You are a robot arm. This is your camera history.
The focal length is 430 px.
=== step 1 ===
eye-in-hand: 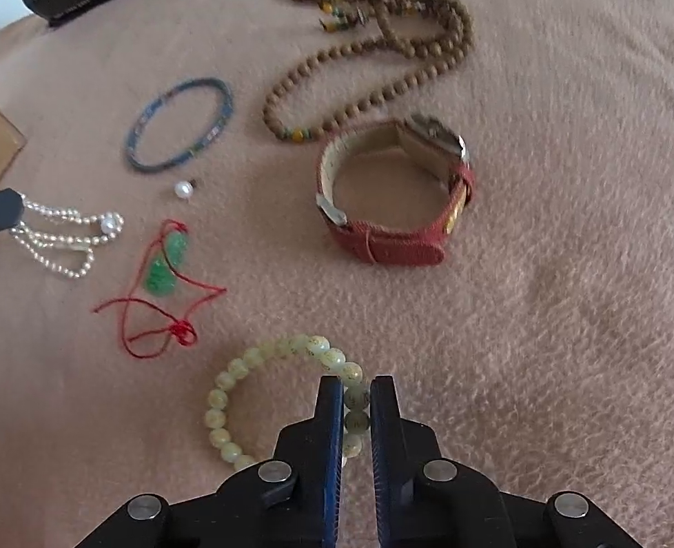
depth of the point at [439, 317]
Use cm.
14 centimetres
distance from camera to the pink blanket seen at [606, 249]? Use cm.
14 centimetres
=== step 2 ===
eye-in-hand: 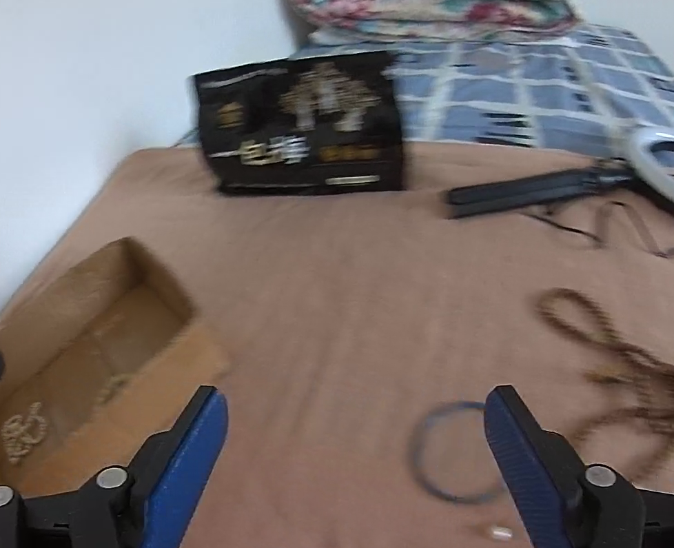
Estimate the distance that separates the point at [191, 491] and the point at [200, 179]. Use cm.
52 centimetres
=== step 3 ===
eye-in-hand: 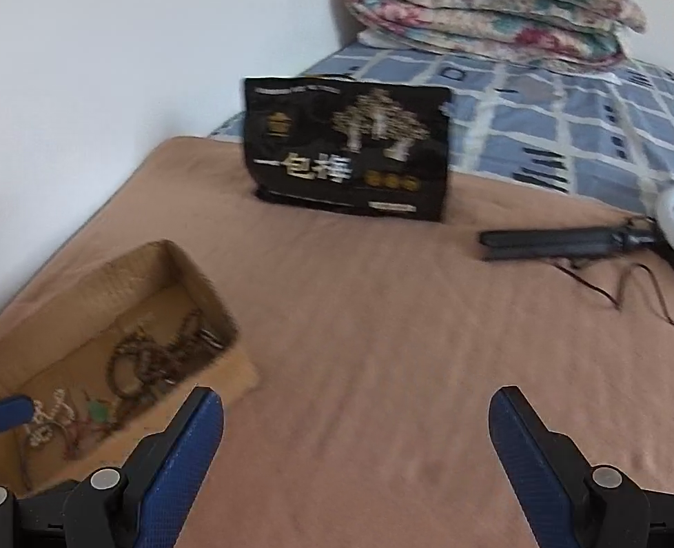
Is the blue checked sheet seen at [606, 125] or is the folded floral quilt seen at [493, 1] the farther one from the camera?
the folded floral quilt
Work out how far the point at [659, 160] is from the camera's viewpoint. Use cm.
56 centimetres
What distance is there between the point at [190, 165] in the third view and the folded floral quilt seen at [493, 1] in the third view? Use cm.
79 centimetres
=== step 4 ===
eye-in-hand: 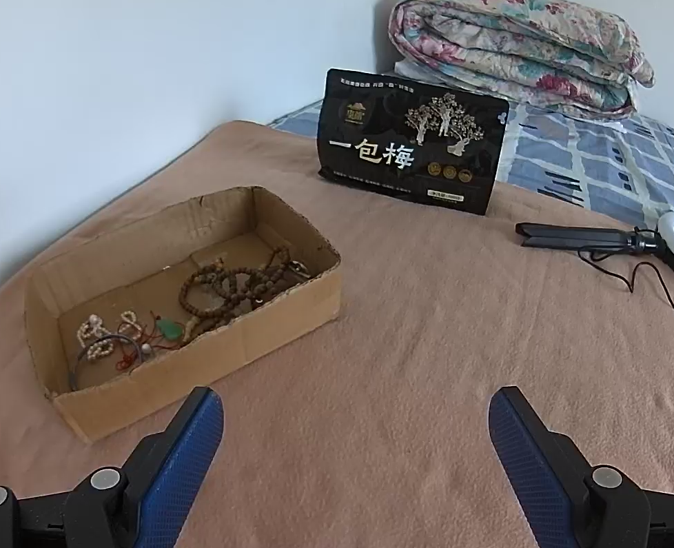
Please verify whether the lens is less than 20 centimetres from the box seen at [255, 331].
no
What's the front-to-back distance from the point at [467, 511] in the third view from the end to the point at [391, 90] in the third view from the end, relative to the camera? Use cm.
18 centimetres
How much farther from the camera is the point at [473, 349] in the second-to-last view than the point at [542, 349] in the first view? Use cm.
21 centimetres
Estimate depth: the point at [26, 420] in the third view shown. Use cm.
19 centimetres
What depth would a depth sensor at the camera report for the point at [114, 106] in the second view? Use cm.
59 centimetres
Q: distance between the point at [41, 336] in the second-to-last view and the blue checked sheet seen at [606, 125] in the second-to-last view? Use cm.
93 centimetres
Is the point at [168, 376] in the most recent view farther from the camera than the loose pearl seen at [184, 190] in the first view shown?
yes
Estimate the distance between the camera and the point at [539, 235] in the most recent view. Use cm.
47 centimetres
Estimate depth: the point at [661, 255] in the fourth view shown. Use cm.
46 centimetres
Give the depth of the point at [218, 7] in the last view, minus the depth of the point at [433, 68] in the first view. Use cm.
40 centimetres
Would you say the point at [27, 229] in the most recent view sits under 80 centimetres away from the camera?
yes
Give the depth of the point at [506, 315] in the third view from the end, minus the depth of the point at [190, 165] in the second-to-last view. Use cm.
-29 centimetres
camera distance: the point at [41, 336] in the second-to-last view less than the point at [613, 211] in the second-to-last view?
yes
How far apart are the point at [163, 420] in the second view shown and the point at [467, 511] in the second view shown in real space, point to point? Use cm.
22 centimetres
